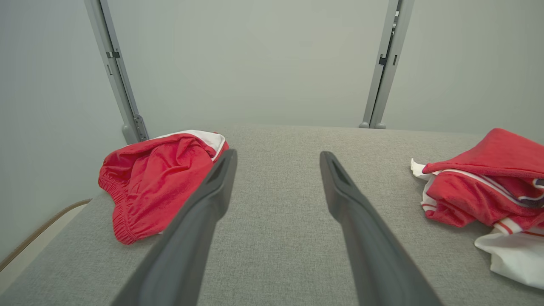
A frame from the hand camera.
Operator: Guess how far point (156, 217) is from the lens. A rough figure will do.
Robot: Depth: 23 cm.
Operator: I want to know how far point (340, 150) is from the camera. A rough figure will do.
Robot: Around 39 cm.
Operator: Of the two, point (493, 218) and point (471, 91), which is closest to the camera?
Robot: Point (493, 218), it seems.
